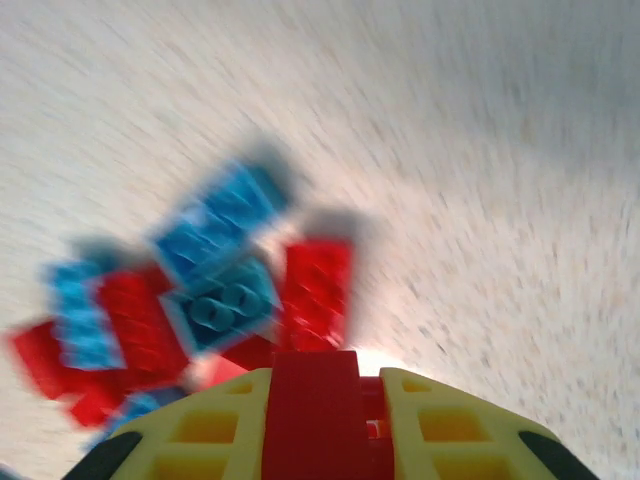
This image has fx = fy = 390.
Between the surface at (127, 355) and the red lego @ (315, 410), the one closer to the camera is the red lego @ (315, 410).
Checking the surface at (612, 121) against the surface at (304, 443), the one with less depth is the surface at (304, 443).
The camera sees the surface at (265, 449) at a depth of 69 millimetres.
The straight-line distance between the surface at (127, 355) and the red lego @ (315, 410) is 175 millimetres.
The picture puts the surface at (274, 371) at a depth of 84 millimetres.
